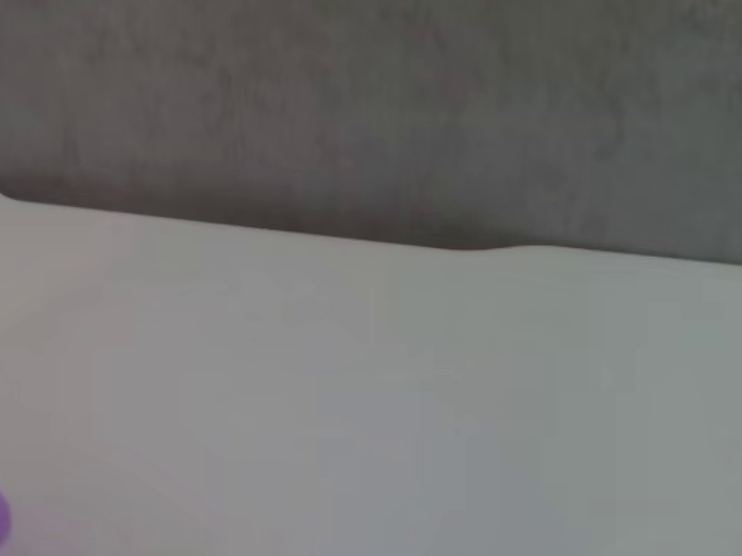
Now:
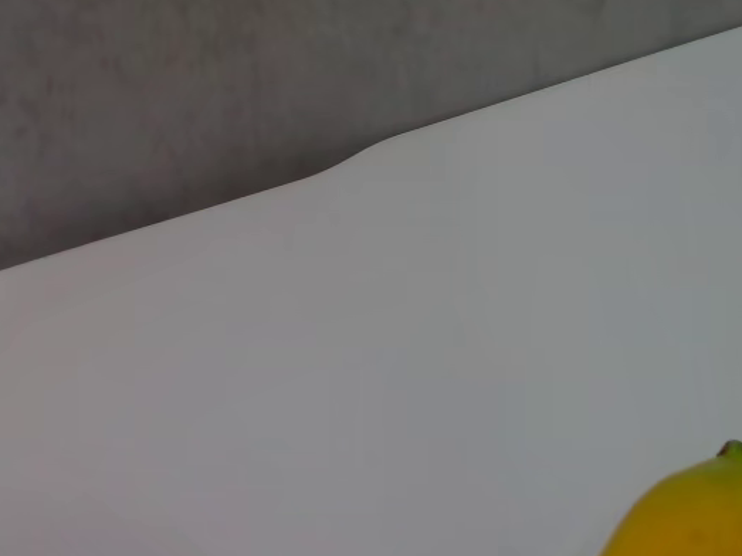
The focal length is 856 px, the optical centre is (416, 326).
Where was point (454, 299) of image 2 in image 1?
[561, 445]
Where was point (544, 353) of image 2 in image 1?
[639, 551]
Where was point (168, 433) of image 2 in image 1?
[225, 454]
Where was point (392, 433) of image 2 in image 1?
out of view
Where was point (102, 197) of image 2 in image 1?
[253, 187]
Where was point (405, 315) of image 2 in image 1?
[504, 438]
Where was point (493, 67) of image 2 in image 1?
[678, 222]
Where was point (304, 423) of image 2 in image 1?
[364, 509]
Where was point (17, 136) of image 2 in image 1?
[203, 101]
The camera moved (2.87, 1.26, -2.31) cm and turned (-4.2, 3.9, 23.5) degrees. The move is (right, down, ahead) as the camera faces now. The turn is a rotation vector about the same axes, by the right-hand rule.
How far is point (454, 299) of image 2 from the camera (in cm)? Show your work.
Same point in image 1: (561, 445)
Lens distortion: small
Corrected for the turn = (561, 445) rotated by (4.2, -3.9, -23.5) degrees = (525, 328)
Shift in x = 525 - 454 = 71 px
Pixels from centre = 525 - 416 = 109 px
Depth = (focal length * move right - pixels from centre * move ahead) / shift = (856 * 2.87 - 109 * (-2.31)) / 71 = (2456.72 - (-251.79)) / 71 = 2708.51 / 71 = 38.1 cm
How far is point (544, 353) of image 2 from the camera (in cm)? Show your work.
Same point in image 1: (639, 551)
Lens distortion: small
Corrected for the turn = (639, 551) rotated by (4.2, -3.9, -23.5) degrees = (633, 391)
Shift in x = 633 - 544 = 89 px
Pixels from centre = 633 - 416 = 217 px
Depth = (focal length * move right - pixels from centre * move ahead) / shift = (856 * 2.87 - 217 * (-2.31)) / 89 = (2456.72 - (-501.27)) / 89 = 2957.99 / 89 = 33.2 cm
